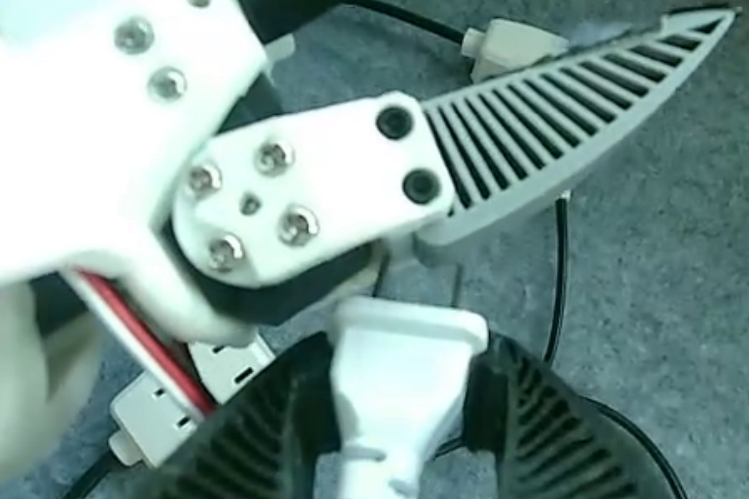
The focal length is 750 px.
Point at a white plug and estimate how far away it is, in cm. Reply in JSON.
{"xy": [511, 45], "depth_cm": 28.7}
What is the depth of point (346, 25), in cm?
30.6
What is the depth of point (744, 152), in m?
0.316
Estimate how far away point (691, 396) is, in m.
0.282
